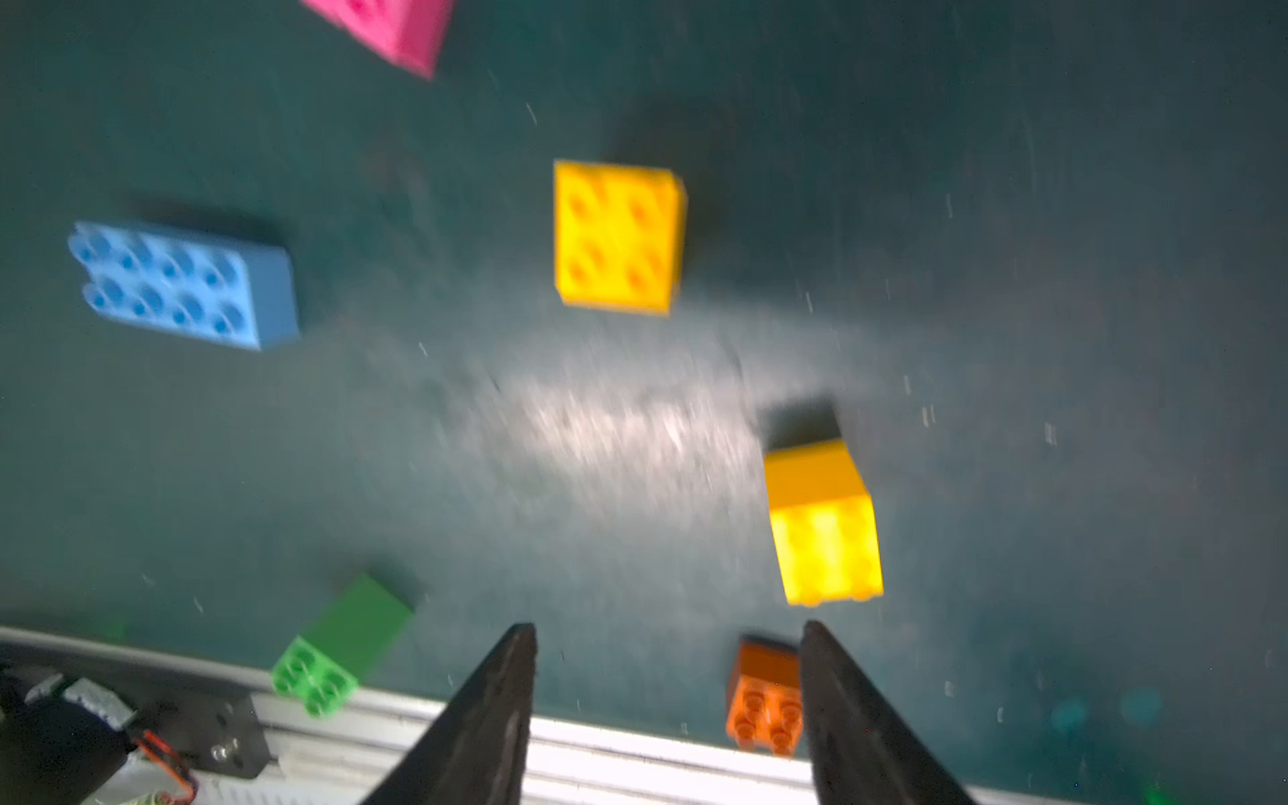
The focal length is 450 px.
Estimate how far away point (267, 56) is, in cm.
15.9
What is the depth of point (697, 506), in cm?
19.5
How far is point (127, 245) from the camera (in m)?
0.16
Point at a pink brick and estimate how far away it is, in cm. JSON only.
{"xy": [400, 29], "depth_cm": 13.1}
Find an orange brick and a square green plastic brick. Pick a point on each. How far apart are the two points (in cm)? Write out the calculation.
Orange brick: at (762, 702), depth ≈ 20.4 cm
Square green plastic brick: at (333, 655), depth ≈ 20.0 cm
Difference in the image plane ≈ 19.2 cm
Depth difference = 20.4 - 20.0 = 0.4 cm
Total distance = √(difference in the image plane² + depth difference²) = √(19.2² + 0.4²) = 19.2 cm
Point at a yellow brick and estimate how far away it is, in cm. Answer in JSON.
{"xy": [619, 208], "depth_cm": 12.1}
